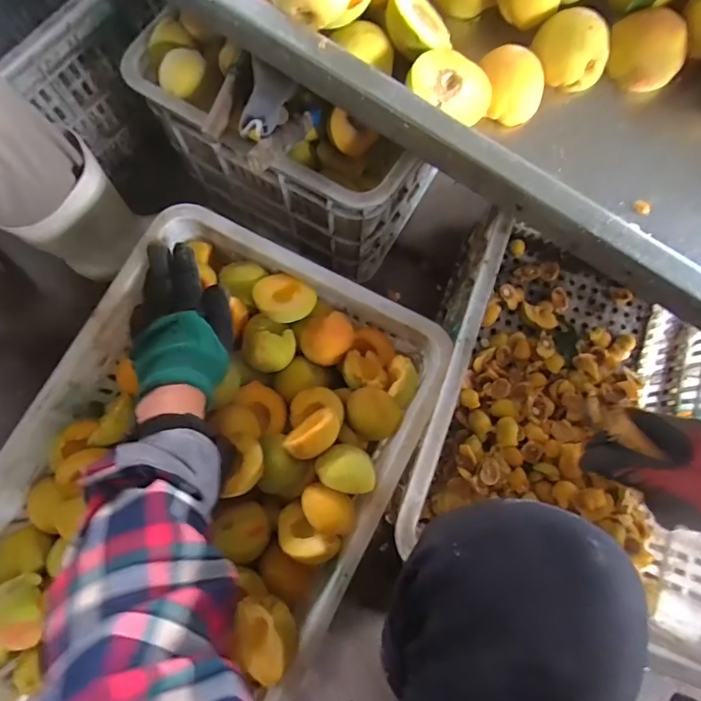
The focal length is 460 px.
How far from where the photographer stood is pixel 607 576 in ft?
0.738

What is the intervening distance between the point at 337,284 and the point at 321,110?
20.9 cm

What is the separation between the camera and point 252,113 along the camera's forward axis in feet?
1.631

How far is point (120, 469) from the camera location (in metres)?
0.318

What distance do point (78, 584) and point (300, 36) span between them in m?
0.394

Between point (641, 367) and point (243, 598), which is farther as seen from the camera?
point (641, 367)

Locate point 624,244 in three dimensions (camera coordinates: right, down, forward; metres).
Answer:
(0.185, -0.071, 0.306)

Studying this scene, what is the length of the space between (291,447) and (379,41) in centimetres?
35.7

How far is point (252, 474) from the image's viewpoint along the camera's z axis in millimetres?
437

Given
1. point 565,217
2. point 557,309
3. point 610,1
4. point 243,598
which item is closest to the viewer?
point 565,217

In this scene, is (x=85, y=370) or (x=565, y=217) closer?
(x=565, y=217)

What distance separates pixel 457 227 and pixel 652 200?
44.6 centimetres

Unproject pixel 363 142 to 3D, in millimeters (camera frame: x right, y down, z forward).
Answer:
(16, -251, 550)

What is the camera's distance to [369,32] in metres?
0.359

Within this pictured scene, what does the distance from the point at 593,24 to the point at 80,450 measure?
61.3cm

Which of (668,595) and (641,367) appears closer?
(668,595)

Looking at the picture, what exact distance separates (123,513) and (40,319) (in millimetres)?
593

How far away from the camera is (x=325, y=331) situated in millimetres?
506

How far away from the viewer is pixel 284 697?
413 millimetres

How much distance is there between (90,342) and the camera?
1.571 feet

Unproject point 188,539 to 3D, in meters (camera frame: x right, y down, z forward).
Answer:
(-0.107, 0.125, 0.305)

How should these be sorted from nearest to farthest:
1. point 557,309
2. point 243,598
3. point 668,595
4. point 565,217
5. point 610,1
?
point 565,217, point 610,1, point 243,598, point 668,595, point 557,309

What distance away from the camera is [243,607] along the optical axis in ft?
1.477
